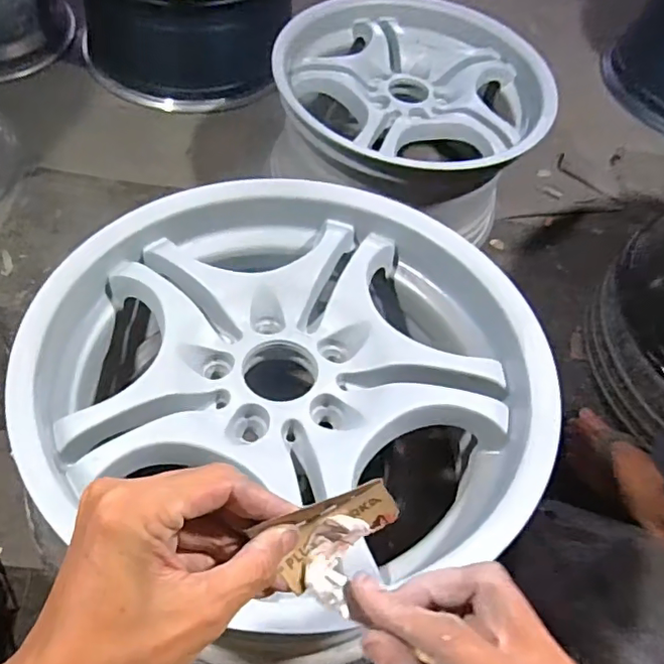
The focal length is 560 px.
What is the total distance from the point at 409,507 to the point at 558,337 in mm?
495

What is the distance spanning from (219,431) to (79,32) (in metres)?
1.318

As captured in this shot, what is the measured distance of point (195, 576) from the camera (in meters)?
0.217

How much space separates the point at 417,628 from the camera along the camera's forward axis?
0.245 metres

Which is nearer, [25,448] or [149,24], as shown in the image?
[25,448]

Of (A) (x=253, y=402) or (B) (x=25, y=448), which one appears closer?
(B) (x=25, y=448)

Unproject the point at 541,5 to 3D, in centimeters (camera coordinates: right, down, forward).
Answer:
(50.2, -79.5, 166.7)

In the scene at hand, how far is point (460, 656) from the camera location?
9.23 inches

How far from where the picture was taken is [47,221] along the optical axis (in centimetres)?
103.1

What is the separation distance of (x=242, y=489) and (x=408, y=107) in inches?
35.43

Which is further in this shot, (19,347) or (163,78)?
(163,78)

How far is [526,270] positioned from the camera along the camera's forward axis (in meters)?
1.113

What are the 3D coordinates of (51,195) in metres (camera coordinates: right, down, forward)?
(-0.530, -0.246, 1.039)

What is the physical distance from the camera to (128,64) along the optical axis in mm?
1346

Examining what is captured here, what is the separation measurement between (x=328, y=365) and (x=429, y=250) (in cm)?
17.6

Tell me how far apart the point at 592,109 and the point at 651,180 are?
10.14 inches

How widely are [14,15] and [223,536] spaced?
4.564ft

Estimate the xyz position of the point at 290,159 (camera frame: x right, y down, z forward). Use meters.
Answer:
(-0.085, -0.293, 1.062)

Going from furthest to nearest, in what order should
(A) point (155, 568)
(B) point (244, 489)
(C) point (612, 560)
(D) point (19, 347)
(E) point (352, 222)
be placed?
(C) point (612, 560) → (E) point (352, 222) → (D) point (19, 347) → (B) point (244, 489) → (A) point (155, 568)

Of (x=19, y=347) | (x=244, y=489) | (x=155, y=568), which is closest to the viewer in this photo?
(x=155, y=568)

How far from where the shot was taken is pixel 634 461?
830 millimetres

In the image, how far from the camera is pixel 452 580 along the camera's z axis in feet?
0.873

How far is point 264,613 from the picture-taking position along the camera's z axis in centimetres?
36.4
